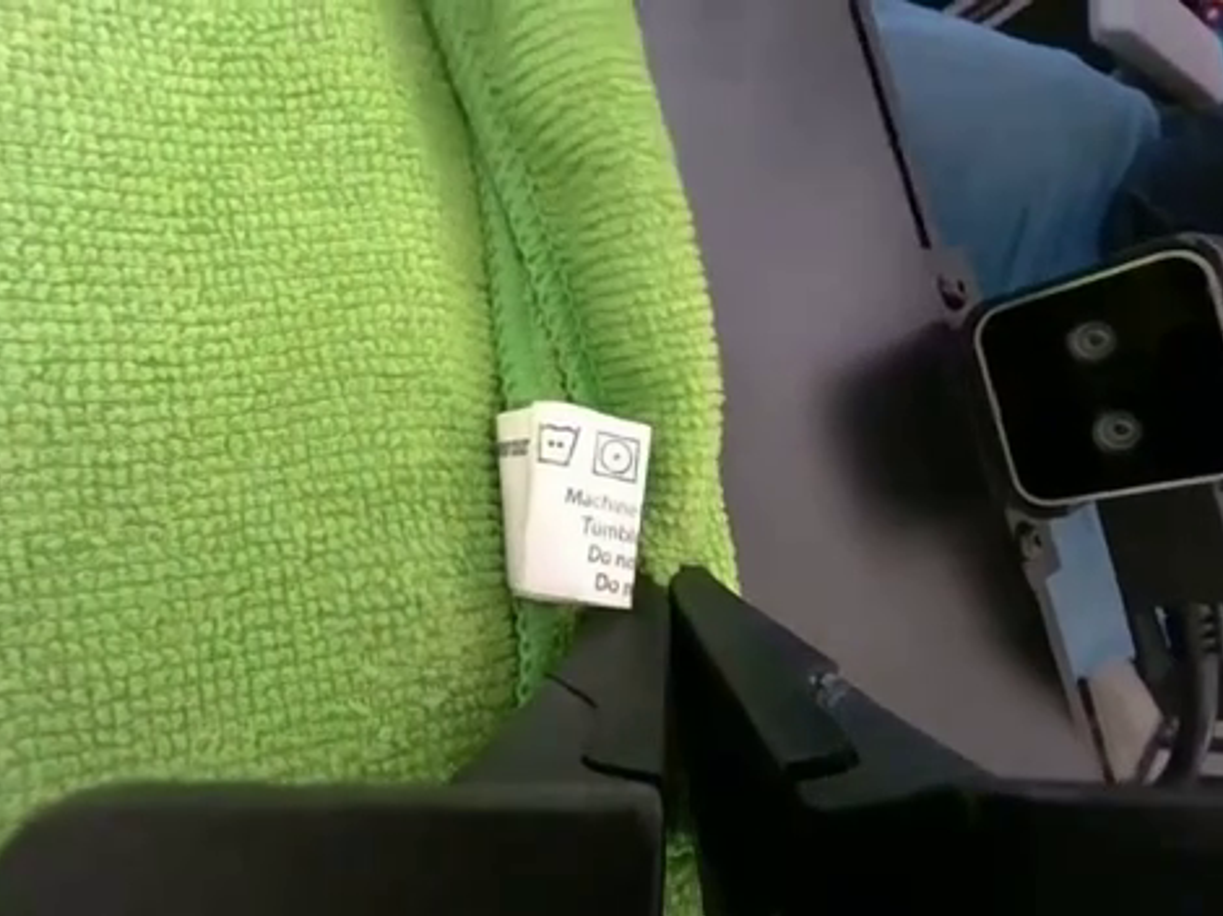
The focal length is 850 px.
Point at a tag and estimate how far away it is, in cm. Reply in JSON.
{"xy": [578, 508], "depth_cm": 9.5}
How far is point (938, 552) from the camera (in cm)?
14.6
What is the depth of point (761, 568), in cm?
11.9
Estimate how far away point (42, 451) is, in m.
0.083
